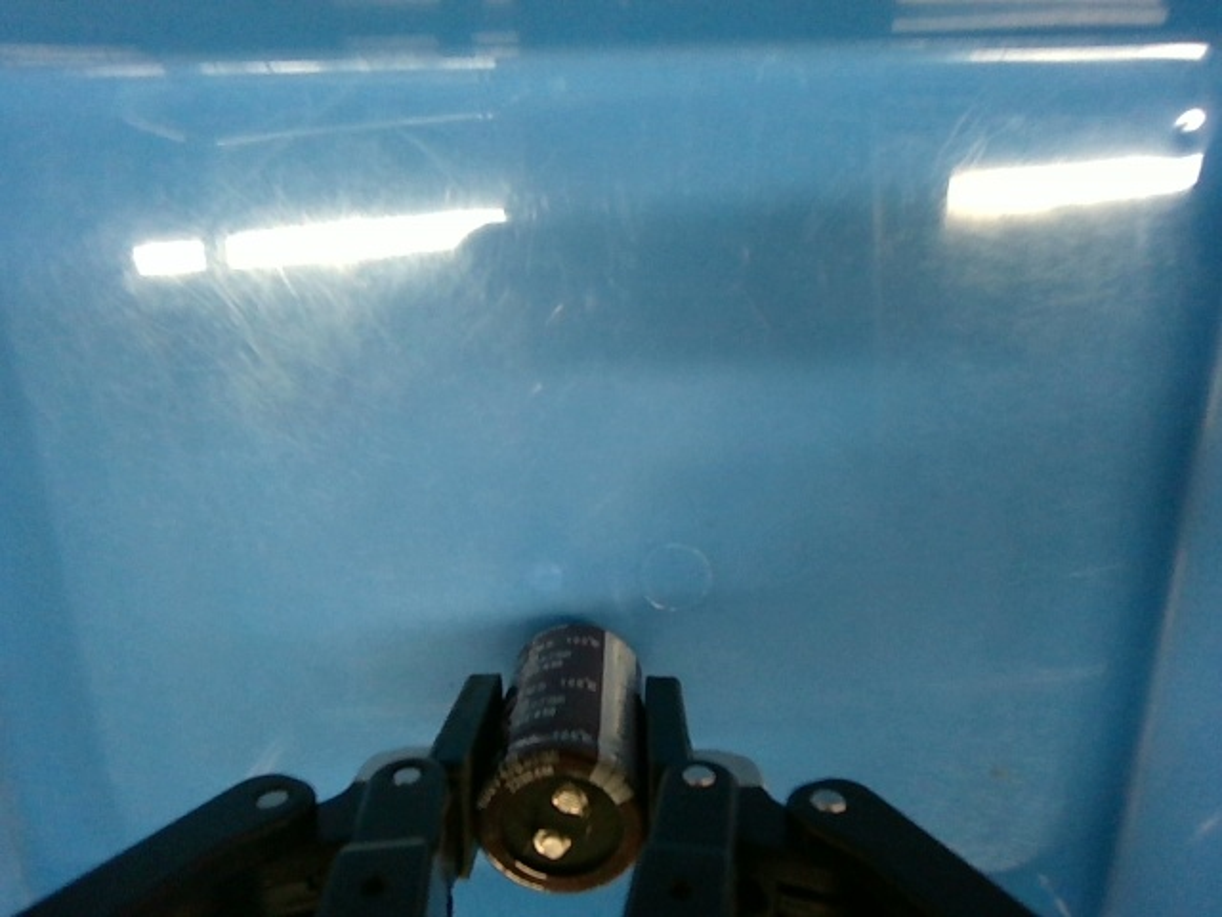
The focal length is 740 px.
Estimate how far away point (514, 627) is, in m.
0.171
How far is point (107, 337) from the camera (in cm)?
15.4
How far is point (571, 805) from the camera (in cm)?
12.8
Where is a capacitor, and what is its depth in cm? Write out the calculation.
Location: (562, 810)
Endpoints: (503, 757), (638, 757)
Size in pixels = 638 − 503 = 135 px
Real size ≈ 2.4 cm
Distance = focal length × real size ÷ size in pixels = 740 × 2.4 ÷ 135 = 13.2 cm
